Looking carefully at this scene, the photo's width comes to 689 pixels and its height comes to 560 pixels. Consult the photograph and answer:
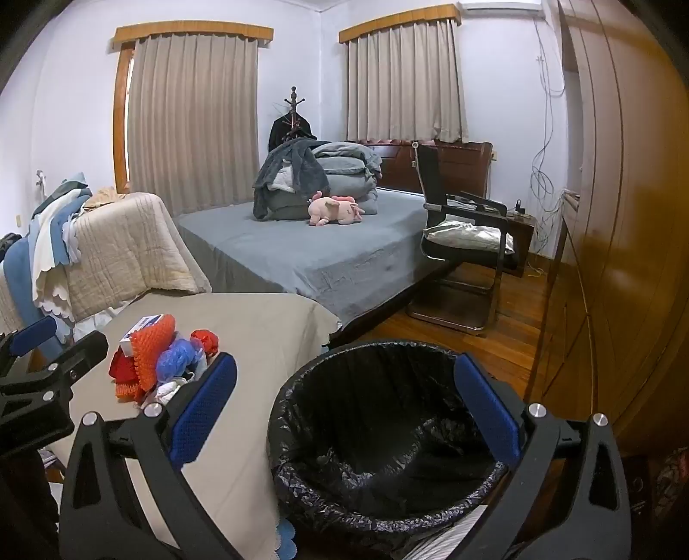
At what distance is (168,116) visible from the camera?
171.4cm

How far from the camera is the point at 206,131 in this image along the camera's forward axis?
6.824 feet

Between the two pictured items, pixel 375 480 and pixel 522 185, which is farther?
pixel 522 185

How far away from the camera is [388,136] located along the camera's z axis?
98.00 inches

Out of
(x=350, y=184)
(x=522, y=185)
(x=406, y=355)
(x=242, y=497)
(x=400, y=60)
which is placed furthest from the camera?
(x=400, y=60)

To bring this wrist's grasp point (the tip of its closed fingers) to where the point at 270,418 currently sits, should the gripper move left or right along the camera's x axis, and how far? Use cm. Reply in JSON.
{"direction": "left", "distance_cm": 10.9}

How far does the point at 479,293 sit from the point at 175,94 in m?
3.162

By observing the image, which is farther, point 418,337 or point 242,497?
point 418,337

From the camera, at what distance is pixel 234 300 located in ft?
2.055

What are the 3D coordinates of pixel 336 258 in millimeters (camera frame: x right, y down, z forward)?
(-36, -96, 1027)

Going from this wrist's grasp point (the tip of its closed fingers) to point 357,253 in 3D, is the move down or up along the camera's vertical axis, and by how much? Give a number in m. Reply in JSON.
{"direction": "up", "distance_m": 0.161}

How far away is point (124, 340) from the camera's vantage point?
31.3 cm

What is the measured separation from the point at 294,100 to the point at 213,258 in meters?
2.351

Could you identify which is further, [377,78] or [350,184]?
[377,78]

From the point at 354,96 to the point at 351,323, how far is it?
2.742 metres

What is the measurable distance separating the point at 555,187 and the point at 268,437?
98.31 inches

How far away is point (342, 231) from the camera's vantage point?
1312 mm

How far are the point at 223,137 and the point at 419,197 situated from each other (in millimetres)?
2089

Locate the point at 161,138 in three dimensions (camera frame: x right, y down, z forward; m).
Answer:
(-1.757, -1.369, 1.769)

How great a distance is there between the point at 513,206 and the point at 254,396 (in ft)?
7.964

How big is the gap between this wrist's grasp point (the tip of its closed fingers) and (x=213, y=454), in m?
0.297

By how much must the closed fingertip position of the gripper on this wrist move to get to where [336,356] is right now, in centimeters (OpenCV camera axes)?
(-1.8, 8.8, 30.5)

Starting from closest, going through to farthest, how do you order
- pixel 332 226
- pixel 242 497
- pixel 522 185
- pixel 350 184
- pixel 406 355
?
pixel 242 497 → pixel 406 355 → pixel 332 226 → pixel 350 184 → pixel 522 185

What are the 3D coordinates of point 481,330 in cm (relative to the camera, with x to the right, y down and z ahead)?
(69.9, 24.7, 122.6)

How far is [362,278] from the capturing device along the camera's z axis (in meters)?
1.134

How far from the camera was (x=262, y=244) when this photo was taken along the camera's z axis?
1146 millimetres

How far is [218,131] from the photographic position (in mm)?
2177
